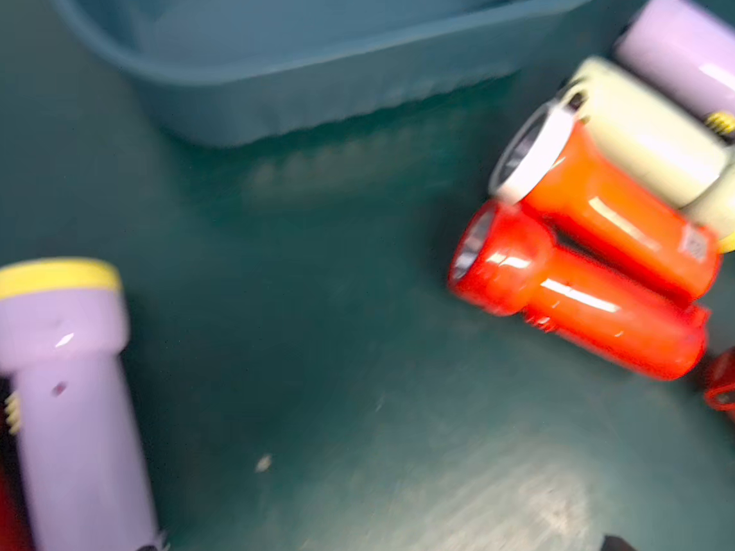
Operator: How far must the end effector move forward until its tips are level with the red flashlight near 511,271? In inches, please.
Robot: approx. 4.2 in
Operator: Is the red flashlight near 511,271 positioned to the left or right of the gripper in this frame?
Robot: right
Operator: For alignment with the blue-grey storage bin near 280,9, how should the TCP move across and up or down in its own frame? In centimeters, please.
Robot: left: 5.3 cm, then up: 10.9 cm
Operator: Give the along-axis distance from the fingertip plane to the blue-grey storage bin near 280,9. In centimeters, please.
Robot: approx. 20.6 cm
